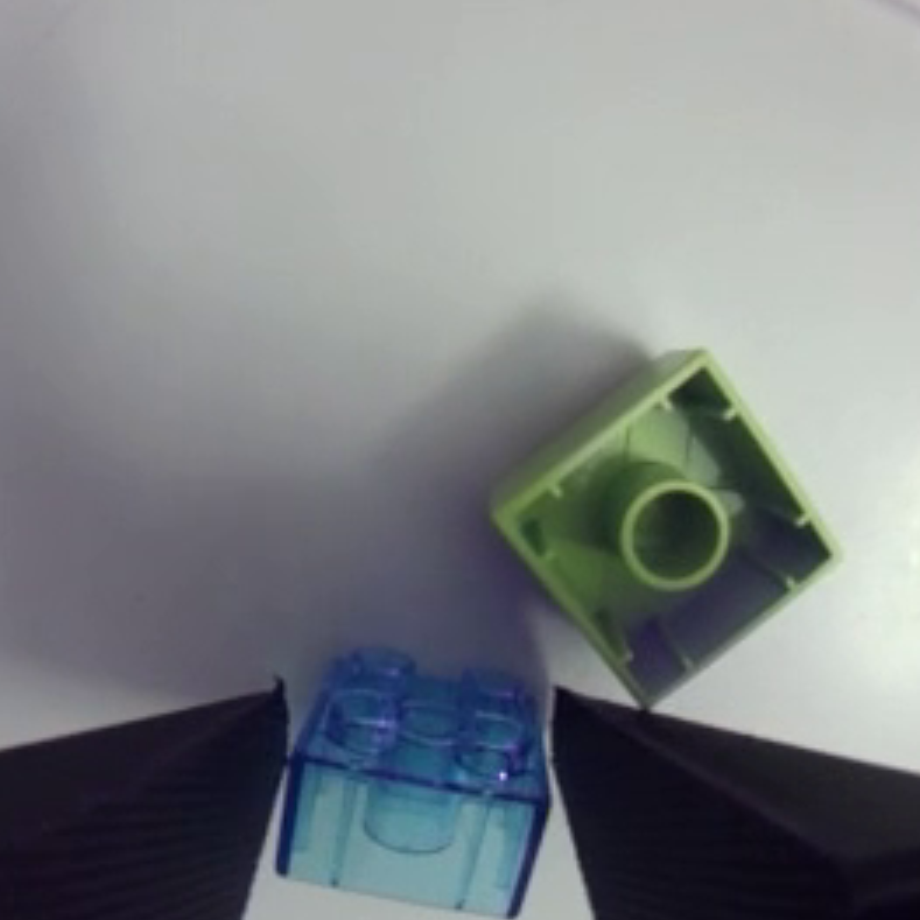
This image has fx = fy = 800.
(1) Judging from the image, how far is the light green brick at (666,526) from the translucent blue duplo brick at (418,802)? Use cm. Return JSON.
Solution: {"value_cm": 5.1}
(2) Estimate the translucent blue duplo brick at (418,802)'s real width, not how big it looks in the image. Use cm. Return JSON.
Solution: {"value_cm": 3.6}
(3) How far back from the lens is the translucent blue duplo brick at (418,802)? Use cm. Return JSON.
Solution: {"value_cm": 10.5}
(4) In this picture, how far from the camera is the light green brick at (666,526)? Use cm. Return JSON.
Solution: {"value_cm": 9.6}
